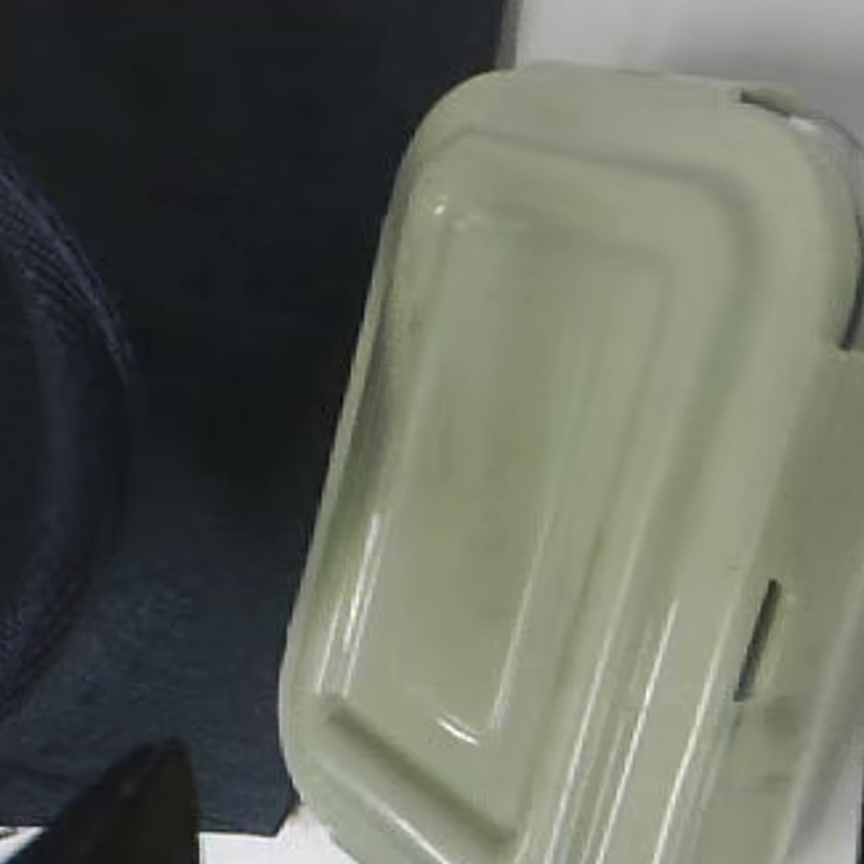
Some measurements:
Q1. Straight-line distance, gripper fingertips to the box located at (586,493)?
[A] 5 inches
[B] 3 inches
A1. [B] 3 inches

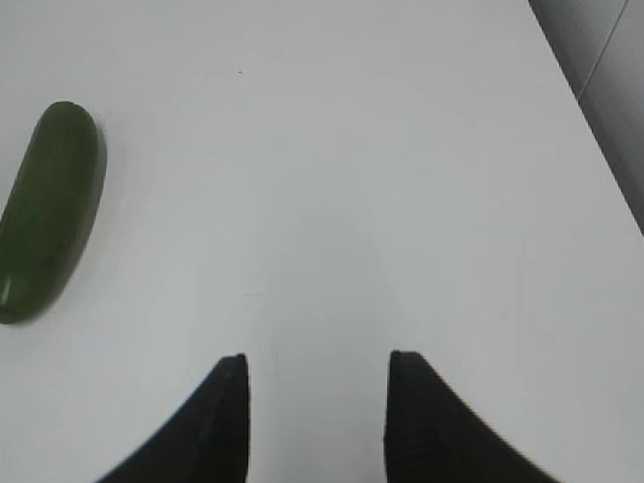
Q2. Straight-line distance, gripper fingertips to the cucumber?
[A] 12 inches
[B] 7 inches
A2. [A] 12 inches

